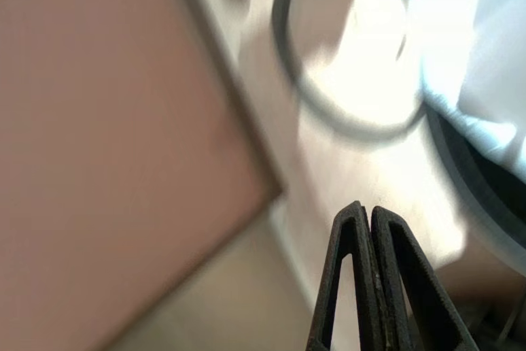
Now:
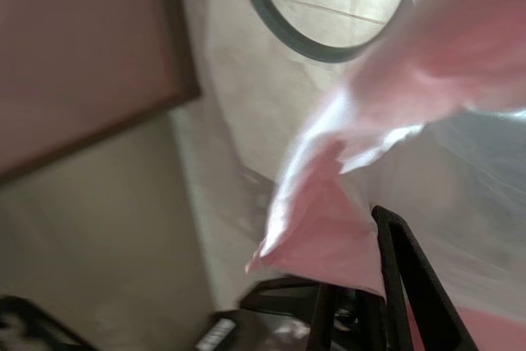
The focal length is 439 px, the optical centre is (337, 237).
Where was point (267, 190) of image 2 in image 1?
hidden
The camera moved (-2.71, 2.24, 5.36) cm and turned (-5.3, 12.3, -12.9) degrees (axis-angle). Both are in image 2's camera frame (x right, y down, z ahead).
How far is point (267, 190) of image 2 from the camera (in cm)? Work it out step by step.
Match in image 1: hidden, so can't triangulate
Estimated depth ≈ 76.2 cm
